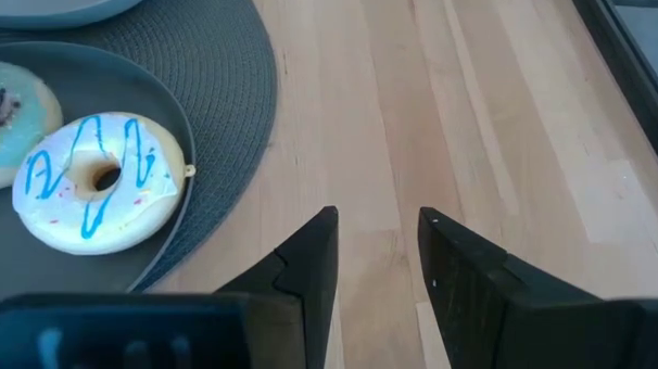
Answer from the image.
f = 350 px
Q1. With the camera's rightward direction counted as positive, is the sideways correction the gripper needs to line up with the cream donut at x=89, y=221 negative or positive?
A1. negative

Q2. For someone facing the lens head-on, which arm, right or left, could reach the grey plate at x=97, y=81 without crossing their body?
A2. right

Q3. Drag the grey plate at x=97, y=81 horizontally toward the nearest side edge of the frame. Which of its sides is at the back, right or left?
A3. right

